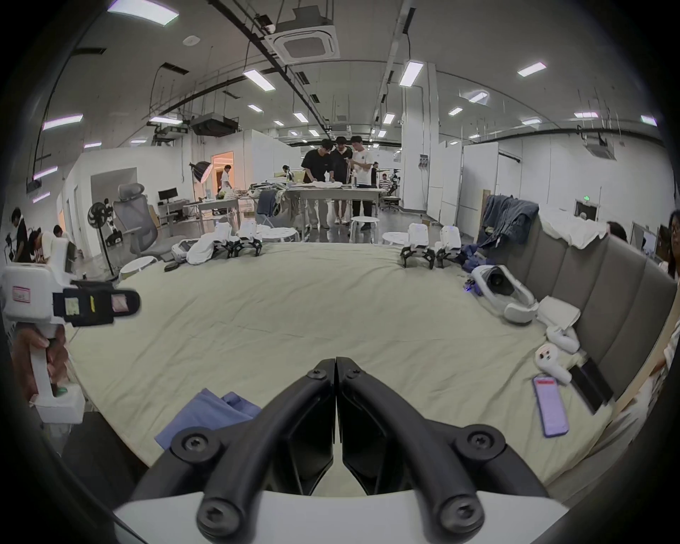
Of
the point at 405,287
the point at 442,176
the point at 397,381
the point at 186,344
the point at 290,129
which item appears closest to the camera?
the point at 397,381

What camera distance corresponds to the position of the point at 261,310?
1.803ft

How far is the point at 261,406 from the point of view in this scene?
28.5cm

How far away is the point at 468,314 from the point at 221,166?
26.900 feet

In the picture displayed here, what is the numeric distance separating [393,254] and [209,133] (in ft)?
25.72

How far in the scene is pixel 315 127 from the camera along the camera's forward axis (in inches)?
251.20

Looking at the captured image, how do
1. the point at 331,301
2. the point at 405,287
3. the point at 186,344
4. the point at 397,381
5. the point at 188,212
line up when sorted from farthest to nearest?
the point at 188,212, the point at 405,287, the point at 331,301, the point at 186,344, the point at 397,381

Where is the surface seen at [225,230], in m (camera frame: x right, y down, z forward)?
(-0.637, -0.231, 0.984)

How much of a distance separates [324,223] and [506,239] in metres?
3.43

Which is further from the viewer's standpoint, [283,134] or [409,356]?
[283,134]

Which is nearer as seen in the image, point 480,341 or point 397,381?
point 397,381

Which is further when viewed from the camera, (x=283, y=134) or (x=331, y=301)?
(x=283, y=134)

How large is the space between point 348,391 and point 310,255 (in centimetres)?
92.2

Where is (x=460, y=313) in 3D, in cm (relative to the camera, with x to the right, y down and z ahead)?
(36.4, 12.4, 53.2)

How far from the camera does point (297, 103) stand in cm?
532.8

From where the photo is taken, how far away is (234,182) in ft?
20.06

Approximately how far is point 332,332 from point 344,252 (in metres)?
0.59

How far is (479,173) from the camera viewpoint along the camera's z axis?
8.685ft

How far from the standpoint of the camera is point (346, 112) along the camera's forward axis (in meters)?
6.07

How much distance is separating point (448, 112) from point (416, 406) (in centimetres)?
837.2

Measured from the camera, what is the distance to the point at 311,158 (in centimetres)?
305.2

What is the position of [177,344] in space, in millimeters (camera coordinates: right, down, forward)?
(-418, 185, 384)

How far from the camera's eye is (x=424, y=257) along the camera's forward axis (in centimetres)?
89.1
